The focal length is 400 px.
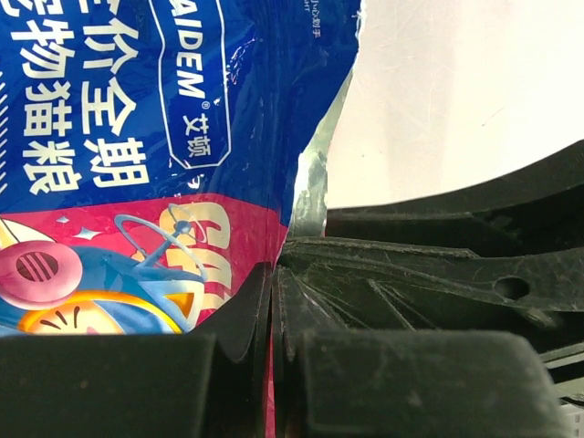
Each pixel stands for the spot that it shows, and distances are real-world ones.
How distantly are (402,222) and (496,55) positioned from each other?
0.443 m

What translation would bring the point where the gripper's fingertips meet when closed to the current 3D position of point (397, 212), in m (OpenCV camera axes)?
(0.051, -0.021, 0.011)

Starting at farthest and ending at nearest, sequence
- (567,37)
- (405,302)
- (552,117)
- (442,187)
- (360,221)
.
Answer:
(442,187) → (552,117) → (567,37) → (360,221) → (405,302)

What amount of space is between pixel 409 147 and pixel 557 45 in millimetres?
217

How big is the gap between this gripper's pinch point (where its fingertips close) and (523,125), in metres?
0.504

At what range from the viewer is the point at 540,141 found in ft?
1.712

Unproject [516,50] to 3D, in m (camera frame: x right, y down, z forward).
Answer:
(0.269, -0.202, 0.480)

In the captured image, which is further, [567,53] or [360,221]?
[567,53]

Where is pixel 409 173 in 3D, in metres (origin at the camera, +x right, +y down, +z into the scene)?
(0.187, -0.072, 0.638)

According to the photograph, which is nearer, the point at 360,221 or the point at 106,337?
the point at 106,337

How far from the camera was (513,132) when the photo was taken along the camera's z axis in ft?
1.745

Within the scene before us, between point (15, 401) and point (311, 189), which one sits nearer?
point (15, 401)

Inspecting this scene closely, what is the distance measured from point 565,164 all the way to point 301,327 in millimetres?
129

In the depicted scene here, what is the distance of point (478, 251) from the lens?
0.521 ft

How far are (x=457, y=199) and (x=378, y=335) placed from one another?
0.142m

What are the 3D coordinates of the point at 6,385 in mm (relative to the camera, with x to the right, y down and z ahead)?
(-23, 13, 30)

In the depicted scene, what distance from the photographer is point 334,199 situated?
2.438 feet

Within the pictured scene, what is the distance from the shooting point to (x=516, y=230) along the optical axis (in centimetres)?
15.4

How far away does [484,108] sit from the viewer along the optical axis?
1.748 feet

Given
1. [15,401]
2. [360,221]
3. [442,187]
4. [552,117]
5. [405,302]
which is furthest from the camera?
[442,187]

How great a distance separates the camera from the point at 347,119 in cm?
63.9

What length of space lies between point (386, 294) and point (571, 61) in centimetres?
47.9

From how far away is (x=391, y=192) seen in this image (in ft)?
2.214

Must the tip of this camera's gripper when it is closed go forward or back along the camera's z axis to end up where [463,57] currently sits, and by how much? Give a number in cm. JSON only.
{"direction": "forward", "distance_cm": 36.3}

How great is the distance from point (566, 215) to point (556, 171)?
0.017 meters

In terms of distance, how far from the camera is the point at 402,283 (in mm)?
136
